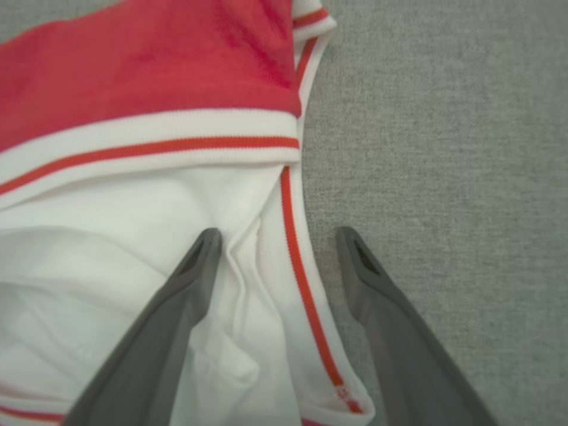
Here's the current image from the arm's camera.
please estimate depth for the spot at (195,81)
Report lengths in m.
0.094 m
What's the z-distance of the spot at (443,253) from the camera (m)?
0.102 m
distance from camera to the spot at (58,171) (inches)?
3.7 in
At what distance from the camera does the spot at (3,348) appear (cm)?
8.9 cm
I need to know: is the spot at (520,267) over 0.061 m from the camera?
yes
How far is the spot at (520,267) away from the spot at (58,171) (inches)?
6.3 in
